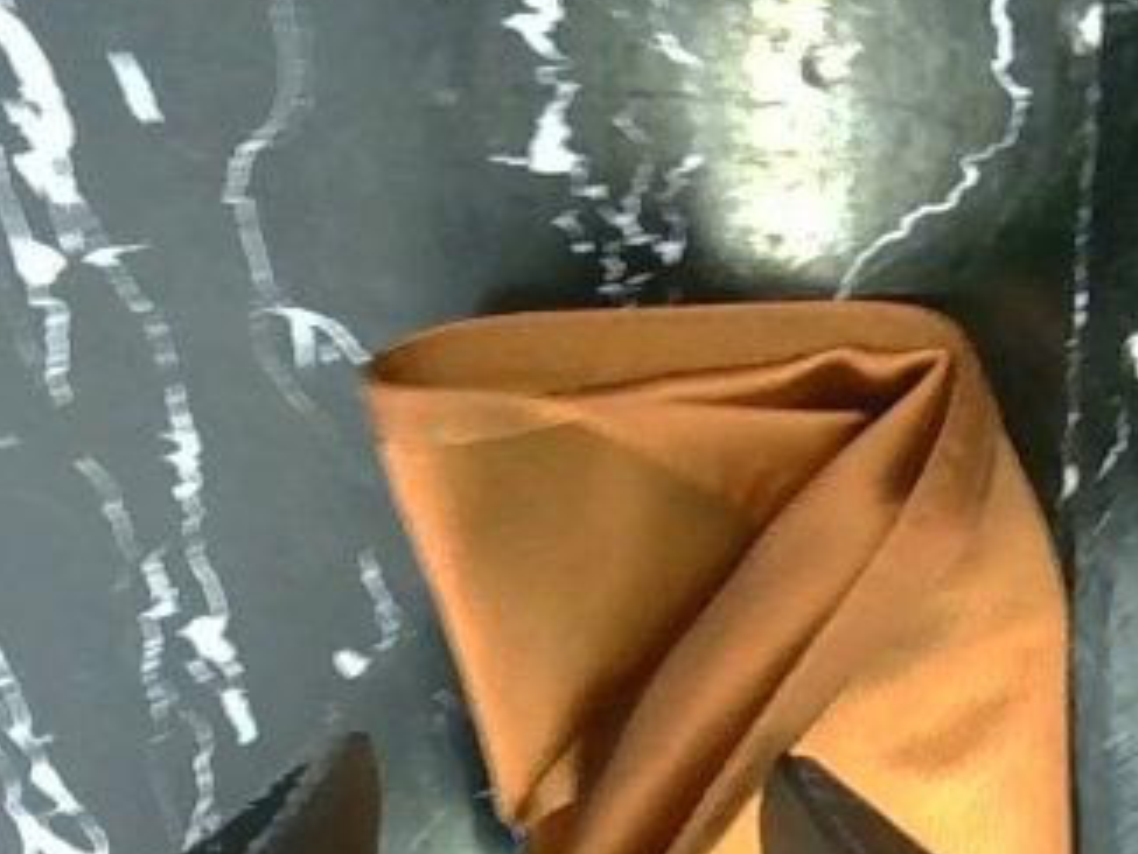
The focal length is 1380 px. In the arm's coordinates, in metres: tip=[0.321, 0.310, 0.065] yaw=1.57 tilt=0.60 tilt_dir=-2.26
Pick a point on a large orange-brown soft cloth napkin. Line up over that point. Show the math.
Large orange-brown soft cloth napkin: at (723, 537)
Spot straight below the gripper: (642, 687)
Error right in the image ≈ 0.005 m
Error up in the image ≈ 0.017 m
Image right, in the arm's axes = (cos(yaw), sin(yaw)) = (cos(1.57), sin(1.57)) = (0.001, 1.000)
Image up, in the arm's axes = (-sin(yaw), cos(yaw)) = (-1.000, 0.001)
Move = error right · image right + error up · image up = 0.005 · (0.001, 1.000) + 0.017 · (-1.000, 0.001) = (-0.017, 0.005) m
Target = tip + move = (0.321, 0.310) + (-0.017, 0.005) = (0.304, 0.315) m
Distance to move = √((-0.017)² + 0.005²) = 0.018 m
Lined up to begin with (within 0.02 m)? 0.018 < 0.02, so yes
